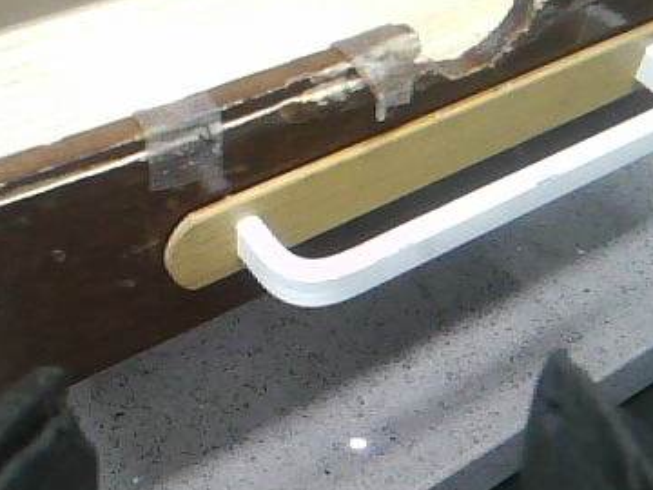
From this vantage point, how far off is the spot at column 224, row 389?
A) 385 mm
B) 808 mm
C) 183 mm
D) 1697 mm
A
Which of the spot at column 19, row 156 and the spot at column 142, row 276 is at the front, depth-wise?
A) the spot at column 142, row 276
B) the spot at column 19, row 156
B
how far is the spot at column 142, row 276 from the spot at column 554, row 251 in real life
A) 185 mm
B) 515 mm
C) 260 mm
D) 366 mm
C
